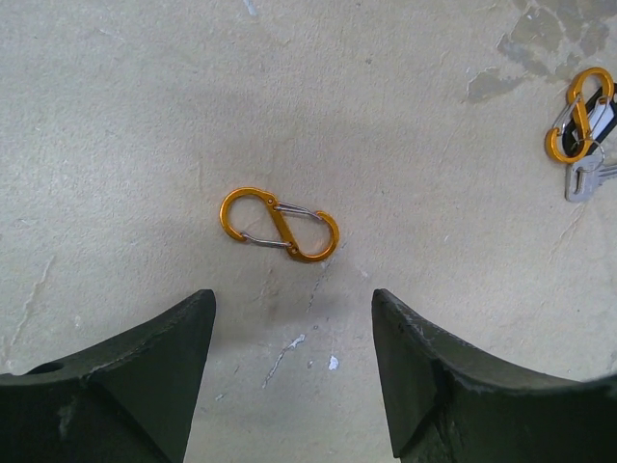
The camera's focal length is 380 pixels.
How far is point 272,256 from me, looking through this camera? Give it in cm.
16.1
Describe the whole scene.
Two black gripper fingers reach in from the bottom over a worn, grey surface with scuffs and stains. An S-shaped orange carabiner lies by itself ahead of them. At the right edge, a similar carabiner lies with a silver key and a black-and-silver item.
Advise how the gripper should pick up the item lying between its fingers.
Pinch it gently across its narrow middle.
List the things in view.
Two orange carabiners, a key, a black-and-silver item, gripper fingers
How far does point 507,122 sit from point 160,34? Give it in cm.
16.2
Measure the lone orange clip near 280,224 to point 304,332, straight line. Give it in cm.
5.1
